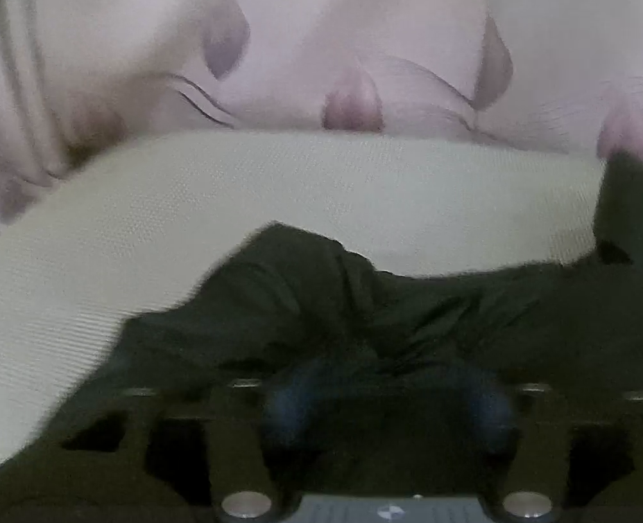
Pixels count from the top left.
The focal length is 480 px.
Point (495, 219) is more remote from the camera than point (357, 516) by 272 mm.
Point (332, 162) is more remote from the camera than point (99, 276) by 104 mm.
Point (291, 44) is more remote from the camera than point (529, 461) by 326 mm.
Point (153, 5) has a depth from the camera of 373 mm.
